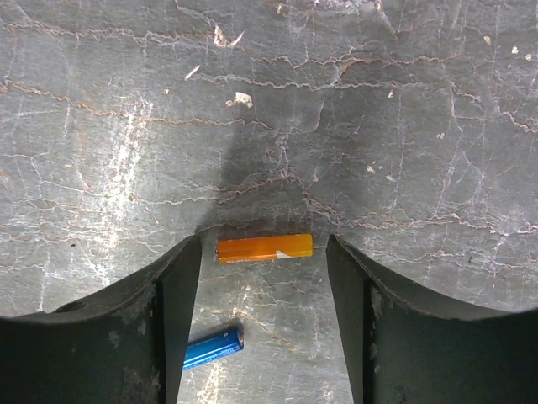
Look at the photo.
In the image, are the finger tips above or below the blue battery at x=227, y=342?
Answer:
above
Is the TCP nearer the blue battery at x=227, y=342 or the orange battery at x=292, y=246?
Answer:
the orange battery
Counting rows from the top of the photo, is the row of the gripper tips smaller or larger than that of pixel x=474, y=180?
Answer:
larger
